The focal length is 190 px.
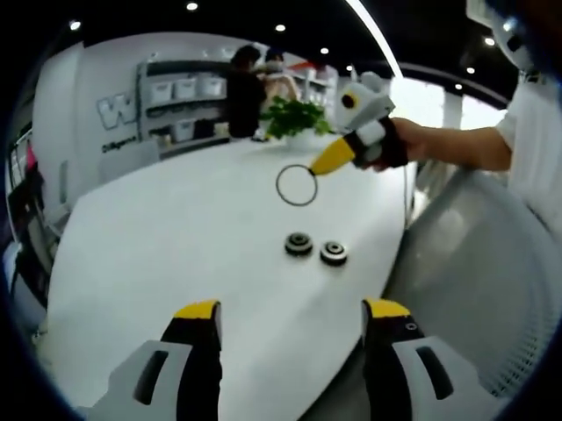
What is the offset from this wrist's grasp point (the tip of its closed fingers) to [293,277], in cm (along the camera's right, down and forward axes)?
(0.6, 2.5, 12.9)

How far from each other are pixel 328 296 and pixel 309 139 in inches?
33.32

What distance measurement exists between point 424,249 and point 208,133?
2639mm

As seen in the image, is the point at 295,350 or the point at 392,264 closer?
the point at 295,350

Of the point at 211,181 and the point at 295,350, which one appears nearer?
the point at 295,350

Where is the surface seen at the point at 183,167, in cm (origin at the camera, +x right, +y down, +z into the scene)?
(-46.2, -21.6, 73.0)

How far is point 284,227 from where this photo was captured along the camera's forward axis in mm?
347

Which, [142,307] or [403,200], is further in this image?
[403,200]

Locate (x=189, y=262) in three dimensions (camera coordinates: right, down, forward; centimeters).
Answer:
(-15.3, 7.3, 25.8)

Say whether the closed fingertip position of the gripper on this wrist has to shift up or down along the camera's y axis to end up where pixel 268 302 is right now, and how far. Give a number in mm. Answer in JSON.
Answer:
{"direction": "down", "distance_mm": 46}

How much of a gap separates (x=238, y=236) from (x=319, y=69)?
4.486m

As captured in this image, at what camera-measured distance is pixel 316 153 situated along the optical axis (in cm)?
90.8

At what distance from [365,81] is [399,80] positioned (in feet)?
17.530

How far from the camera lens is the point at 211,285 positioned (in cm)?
22.5

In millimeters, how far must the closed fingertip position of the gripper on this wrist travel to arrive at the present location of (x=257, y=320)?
99

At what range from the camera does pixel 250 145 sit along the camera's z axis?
1153 mm

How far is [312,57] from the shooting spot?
10.456 ft

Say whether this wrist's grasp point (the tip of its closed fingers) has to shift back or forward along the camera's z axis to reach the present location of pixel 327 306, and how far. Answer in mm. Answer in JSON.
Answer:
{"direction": "forward", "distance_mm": 88}

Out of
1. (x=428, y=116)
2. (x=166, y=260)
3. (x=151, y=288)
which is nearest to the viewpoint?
(x=151, y=288)

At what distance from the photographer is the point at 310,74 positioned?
2887 millimetres

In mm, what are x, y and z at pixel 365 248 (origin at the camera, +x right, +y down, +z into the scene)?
(133, 55, 294)

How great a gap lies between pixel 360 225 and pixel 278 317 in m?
0.247

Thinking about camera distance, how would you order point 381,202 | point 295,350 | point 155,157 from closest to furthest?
1. point 295,350
2. point 381,202
3. point 155,157

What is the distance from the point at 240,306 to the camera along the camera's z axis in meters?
0.202

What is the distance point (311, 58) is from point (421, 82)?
2877 mm

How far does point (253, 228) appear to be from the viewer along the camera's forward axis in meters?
0.343

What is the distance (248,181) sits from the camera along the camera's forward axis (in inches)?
22.03
